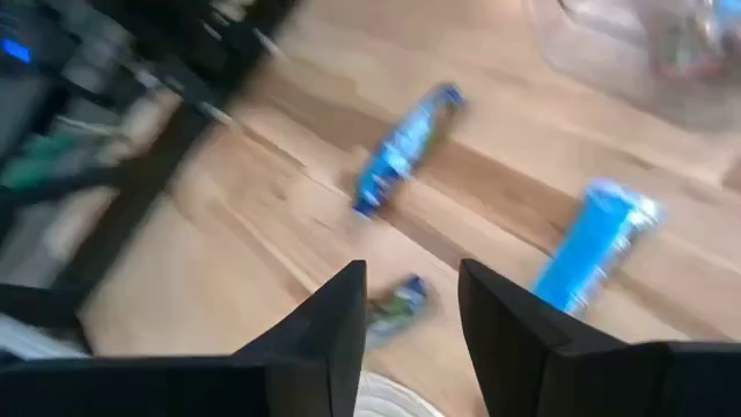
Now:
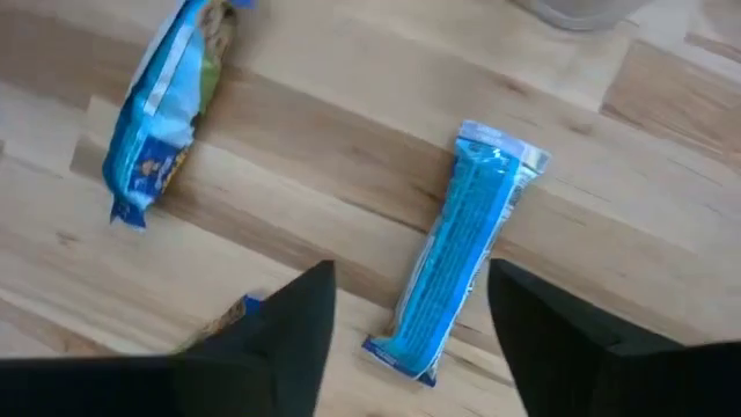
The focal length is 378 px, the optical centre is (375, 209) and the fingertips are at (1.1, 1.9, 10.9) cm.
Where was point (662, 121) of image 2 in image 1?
out of view
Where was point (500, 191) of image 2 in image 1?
[618, 227]
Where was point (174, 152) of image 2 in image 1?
[397, 179]
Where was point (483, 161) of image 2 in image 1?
[606, 204]
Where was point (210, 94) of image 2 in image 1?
[426, 149]
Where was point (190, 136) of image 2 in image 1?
[408, 171]
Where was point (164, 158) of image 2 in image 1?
[392, 181]
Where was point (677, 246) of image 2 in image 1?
out of view
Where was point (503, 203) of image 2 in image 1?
[619, 235]
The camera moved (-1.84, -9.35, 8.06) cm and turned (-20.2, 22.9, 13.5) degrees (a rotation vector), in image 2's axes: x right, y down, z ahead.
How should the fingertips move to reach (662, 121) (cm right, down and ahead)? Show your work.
In image 1: out of view, so can't triangulate
Estimated depth ≈ 18.5 cm
Right of the camera ≈ 14.3 cm
Down from the camera ≈ -4.4 cm
From the fingertips = (right, down, depth) - fingertips = (14.3, -4.4, 18.5) - (1.1, 1.9, 10.9) = (13.2, -6.3, 7.6) cm
Between the fingers? no
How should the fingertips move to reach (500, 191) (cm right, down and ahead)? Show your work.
In image 1: (618, 227)
Lens distortion: small
Corrected for the turn = (618, 227) rotated by (20.2, -22.9, -13.5) degrees = (432, 61)
Shift in y = 61 - 191 = -130 px
Pixels from centre = 61 - 209 = -148 px
Depth = (focal length * move down - pixels from centre * move ahead) / shift = (378 * (-9.35) - (-148) * 8.06) / (-130) = (-3534.3 - (-1192.88)) / (-130) = -2341.42 / (-130) = 18.0 cm
Right of the camera = (x - centre x) * depth / focal length = (500 - 375) * 18.0 / 378 = 6.0 cm
Down from the camera = (y - centre y) * depth / focal length = (191 - 209) * 18.0 / 378 = -0.9 cm
From the fingertips = (right, down, depth) - fingertips = (6.0, -0.9, 18.0) - (1.1, 1.9, 10.9) = (4.9, -2.8, 7.1) cm
Between the fingers? no
